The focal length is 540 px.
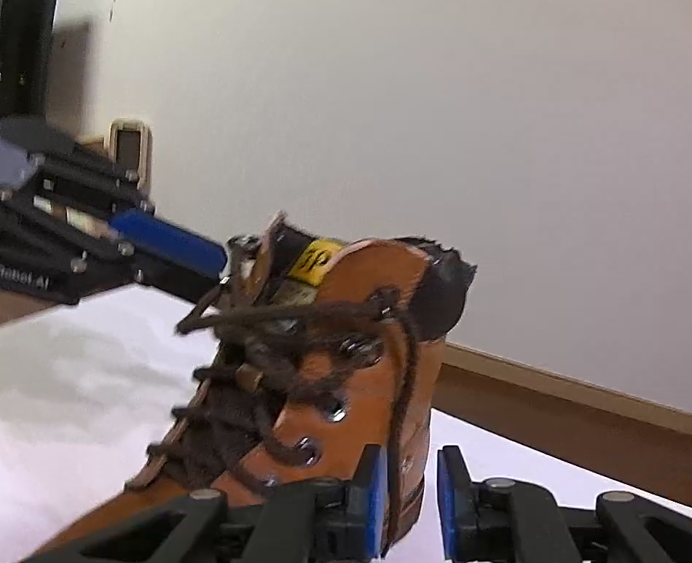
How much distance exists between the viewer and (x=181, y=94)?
2.185 meters

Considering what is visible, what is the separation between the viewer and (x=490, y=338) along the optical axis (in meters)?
1.878

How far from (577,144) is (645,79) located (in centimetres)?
31.4

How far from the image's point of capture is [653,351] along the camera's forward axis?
5.300ft

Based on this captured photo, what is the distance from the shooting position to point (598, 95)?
4.905 feet

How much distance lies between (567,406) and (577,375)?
12.5cm

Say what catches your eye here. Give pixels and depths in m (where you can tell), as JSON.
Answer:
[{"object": "tan high-top boot", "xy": [424, 365]}, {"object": "white table", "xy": [9, 408], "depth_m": 0.373}]

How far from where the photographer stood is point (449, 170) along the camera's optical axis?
1781mm

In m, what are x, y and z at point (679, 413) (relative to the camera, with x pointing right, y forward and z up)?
(1.171, 1.623, -0.451)

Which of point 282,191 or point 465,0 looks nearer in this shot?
point 465,0

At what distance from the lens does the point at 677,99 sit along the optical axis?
138.1cm

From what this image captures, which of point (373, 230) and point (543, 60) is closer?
point (543, 60)

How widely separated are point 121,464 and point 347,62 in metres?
1.745

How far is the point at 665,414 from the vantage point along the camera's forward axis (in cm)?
164.8

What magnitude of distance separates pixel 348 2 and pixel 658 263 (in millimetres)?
1384

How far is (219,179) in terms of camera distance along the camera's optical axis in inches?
87.03

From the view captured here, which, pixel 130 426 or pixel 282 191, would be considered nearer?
pixel 130 426

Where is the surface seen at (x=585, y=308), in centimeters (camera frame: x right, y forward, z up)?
(79.4, 169.0, -8.3)
